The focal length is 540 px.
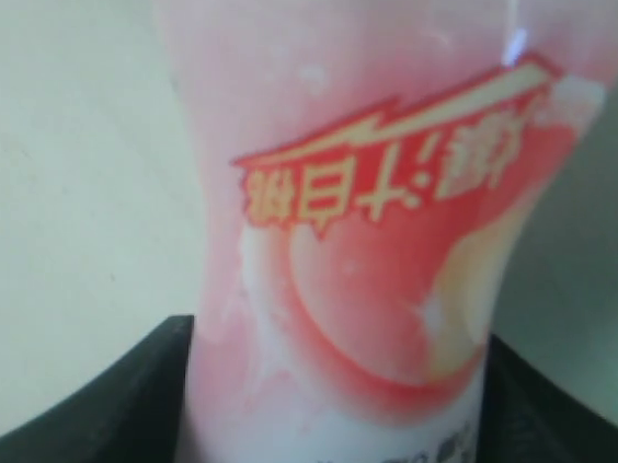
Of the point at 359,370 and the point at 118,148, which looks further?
the point at 118,148

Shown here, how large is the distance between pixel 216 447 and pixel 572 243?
8.2 centimetres

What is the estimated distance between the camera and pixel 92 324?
0.197 m

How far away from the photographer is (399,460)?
7.4 cm

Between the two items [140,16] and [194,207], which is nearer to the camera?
[140,16]

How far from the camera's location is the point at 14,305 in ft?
0.697

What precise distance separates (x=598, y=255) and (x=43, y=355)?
20.1 cm

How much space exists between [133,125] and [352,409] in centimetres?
10.8

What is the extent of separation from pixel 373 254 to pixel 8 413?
9.69 inches

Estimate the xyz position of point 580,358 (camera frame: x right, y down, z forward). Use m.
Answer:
(0.063, 0.029, 0.125)

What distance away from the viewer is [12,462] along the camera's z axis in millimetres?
66

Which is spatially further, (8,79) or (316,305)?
(8,79)

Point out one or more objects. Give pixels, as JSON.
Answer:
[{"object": "bottle", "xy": [358, 250]}]

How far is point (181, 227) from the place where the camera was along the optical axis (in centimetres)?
15.9

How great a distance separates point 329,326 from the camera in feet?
0.233

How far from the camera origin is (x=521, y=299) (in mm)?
124

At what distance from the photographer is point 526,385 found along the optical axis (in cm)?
8.8

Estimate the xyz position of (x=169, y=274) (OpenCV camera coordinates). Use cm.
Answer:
(-4.3, 1.3, 17.0)
